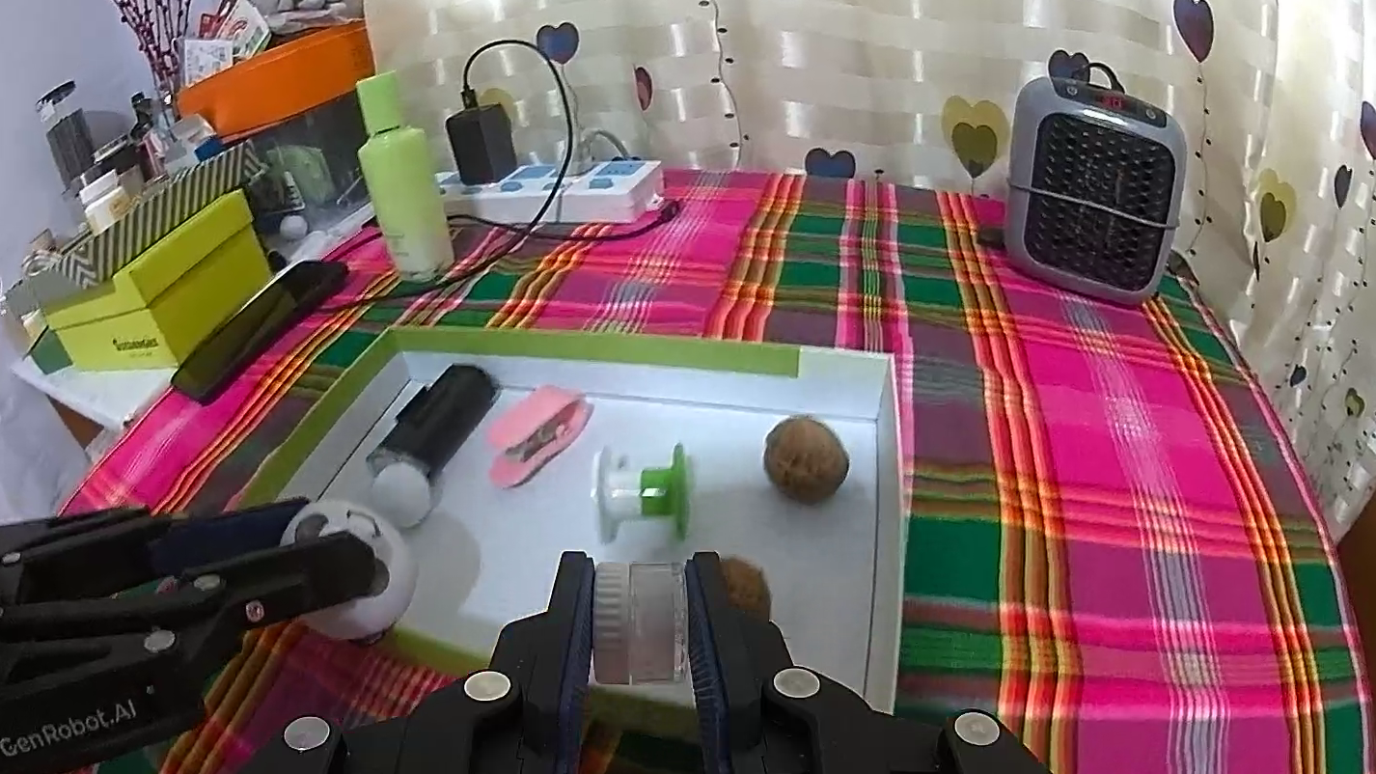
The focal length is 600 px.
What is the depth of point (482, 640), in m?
0.19
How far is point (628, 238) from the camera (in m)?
0.41
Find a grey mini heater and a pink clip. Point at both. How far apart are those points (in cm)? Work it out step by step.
Grey mini heater: pixel (1100, 159), depth ≈ 23.6 cm
Pink clip: pixel (548, 421), depth ≈ 23.5 cm
Offset across the image ≈ 33.7 cm
Depth offset = 23.6 - 23.5 = 0.1 cm
Straight-line distance = √(offset across the image² + depth offset²) = √(33.7² + 0.1²) = 33.7 cm
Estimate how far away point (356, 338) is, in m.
0.36
